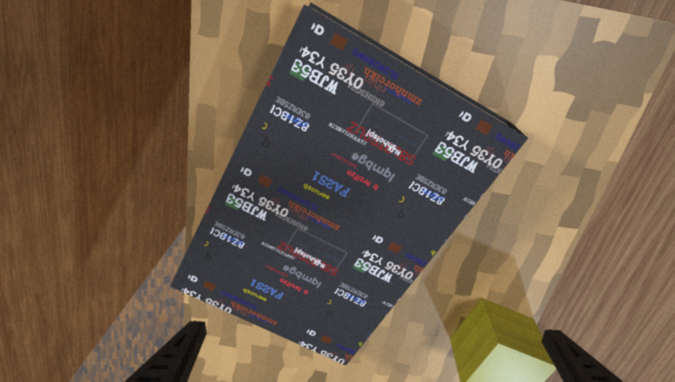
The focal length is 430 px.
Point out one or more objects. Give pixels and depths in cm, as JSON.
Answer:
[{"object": "book", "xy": [341, 189], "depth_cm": 23.2}, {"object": "cube", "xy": [500, 346], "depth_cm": 25.4}]

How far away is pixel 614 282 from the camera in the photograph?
0.28 meters

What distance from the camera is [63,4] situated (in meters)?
0.55

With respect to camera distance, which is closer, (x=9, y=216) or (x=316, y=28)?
(x=316, y=28)

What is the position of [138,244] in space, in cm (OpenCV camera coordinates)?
(-44.8, 12.1, 96.9)

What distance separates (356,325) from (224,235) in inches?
3.95

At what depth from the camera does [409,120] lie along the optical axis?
0.701ft

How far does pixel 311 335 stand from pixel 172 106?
0.85 meters

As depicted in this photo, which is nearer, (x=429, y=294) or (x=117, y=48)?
(x=429, y=294)

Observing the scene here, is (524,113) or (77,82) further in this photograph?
(77,82)

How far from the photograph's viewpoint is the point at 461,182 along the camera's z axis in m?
0.23

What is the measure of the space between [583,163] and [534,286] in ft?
0.29

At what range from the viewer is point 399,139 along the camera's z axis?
8.59 inches

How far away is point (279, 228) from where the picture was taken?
0.24 meters

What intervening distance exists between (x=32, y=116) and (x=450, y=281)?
54.5 cm

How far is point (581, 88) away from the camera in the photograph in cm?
22.8

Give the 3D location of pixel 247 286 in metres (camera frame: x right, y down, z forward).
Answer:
(-0.055, 0.058, 0.264)

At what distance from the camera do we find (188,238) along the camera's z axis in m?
0.28
